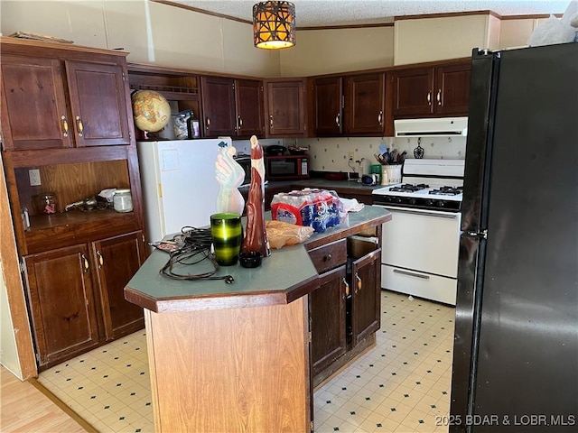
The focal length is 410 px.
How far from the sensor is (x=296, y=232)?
201 cm

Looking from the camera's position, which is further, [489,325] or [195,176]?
[195,176]

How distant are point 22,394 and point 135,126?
1954mm

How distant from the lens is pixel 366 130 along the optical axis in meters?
4.14

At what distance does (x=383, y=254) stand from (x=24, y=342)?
9.51 ft

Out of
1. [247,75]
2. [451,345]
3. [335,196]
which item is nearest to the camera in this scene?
[335,196]

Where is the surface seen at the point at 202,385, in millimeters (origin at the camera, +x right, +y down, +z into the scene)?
(-332, 651, 1577)

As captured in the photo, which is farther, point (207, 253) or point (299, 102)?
point (299, 102)

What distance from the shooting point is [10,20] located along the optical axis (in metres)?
2.80

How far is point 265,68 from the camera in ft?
15.5

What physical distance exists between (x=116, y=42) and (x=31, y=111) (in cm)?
119

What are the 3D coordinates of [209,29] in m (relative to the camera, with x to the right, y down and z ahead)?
(-0.79, -1.86, 4.07)

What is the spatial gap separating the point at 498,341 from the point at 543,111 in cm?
73

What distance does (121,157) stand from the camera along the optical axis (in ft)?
9.78

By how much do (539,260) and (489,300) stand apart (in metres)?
0.21

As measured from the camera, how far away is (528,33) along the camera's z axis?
362 cm

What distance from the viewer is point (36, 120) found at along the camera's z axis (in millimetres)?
2529

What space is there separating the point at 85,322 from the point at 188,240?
1436mm

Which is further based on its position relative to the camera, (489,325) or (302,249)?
(302,249)

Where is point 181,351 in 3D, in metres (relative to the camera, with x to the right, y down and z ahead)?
(-0.40, 0.51, 1.54)

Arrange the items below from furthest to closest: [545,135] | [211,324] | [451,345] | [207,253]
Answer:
[451,345] > [207,253] > [211,324] > [545,135]

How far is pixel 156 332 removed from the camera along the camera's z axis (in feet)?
5.02

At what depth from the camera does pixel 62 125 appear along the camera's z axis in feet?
8.68
